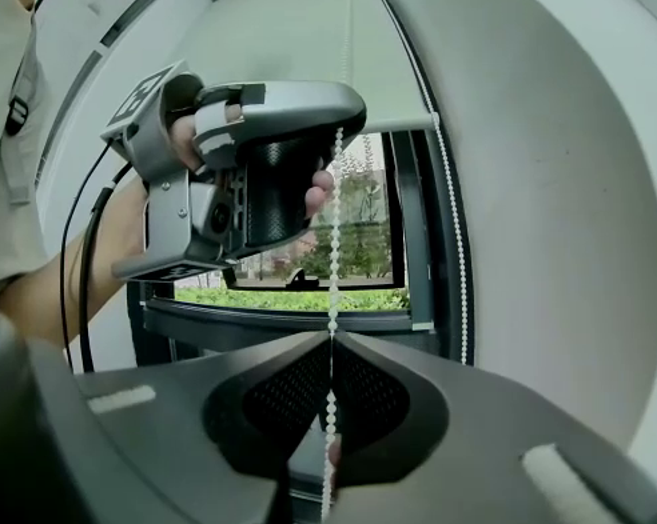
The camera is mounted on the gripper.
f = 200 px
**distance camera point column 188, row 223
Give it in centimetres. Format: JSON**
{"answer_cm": 8.8}

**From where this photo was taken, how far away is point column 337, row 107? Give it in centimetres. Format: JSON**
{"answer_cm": 9.8}

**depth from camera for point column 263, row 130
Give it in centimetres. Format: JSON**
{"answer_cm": 9.8}

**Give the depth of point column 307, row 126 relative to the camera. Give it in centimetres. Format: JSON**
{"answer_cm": 10.3}

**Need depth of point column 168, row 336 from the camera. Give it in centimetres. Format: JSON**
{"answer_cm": 42.9}

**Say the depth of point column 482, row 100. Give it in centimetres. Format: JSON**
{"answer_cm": 13.6}

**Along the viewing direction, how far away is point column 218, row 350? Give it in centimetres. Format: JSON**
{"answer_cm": 38.8}

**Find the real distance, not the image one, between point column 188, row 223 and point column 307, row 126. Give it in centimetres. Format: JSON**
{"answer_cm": 8.5}

